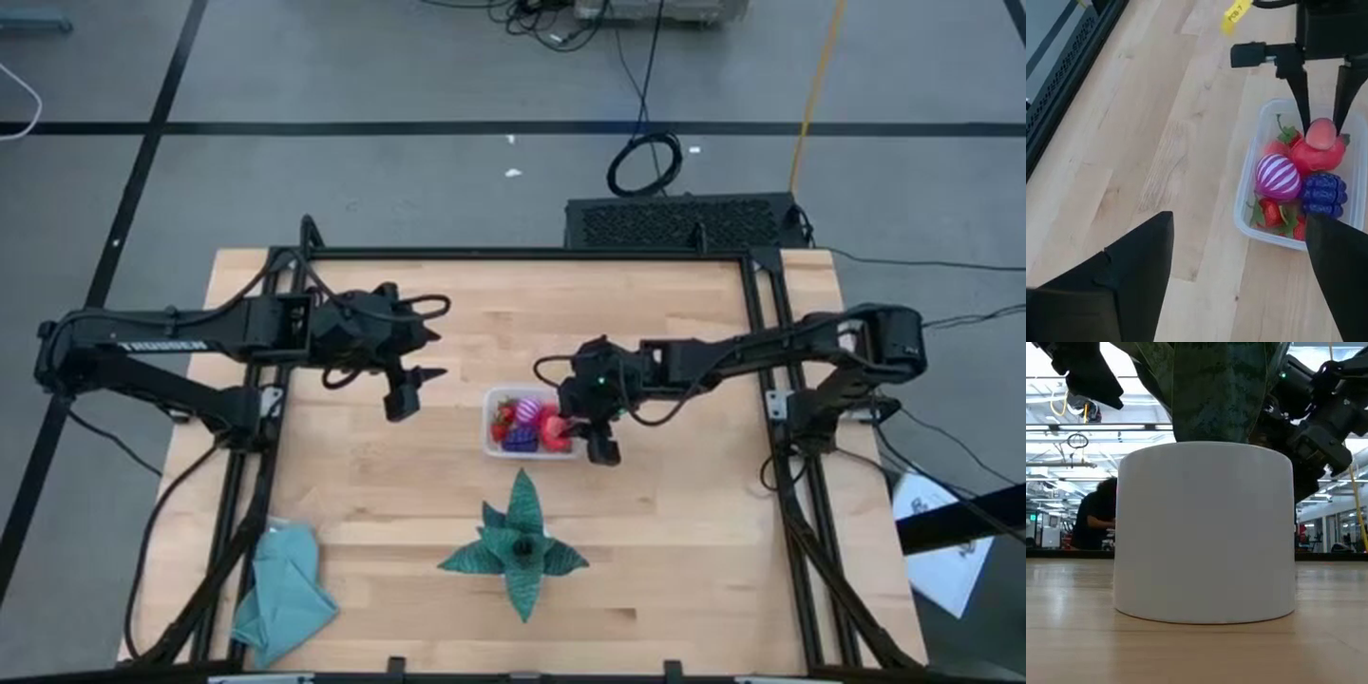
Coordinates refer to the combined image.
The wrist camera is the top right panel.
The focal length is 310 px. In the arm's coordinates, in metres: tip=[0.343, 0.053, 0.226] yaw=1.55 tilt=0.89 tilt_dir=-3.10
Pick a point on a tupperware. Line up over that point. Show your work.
Tupperware: pixel (1242, 204)
Going straight down, the gripper lands at: (1244, 311)
Error right in the image ~ 0.003 m
Error up in the image ~ 0.092 m
Image right, in the arm's axes = (cos(yaw), sin(yaw)) = (cos(1.55), sin(1.55)) = (0.021, 1.000)
Image up, in the arm's axes = (-sin(yaw), cos(yaw)) = (-1.000, 0.021)
Move = error right * image right + error up * image up = 0.003 * (0.021, 1.000) + 0.092 * (-1.000, 0.021) = (-0.092, 0.005) m
New position = tip + move = (0.343, 0.053) + (-0.092, 0.005) = (0.251, 0.058) m
Distance to move = sqrt((-0.092)**2 + 0.005**2) = 0.092 m
Lined up before the move (within 0.02 m)? 0.092 >= 0.02, so no
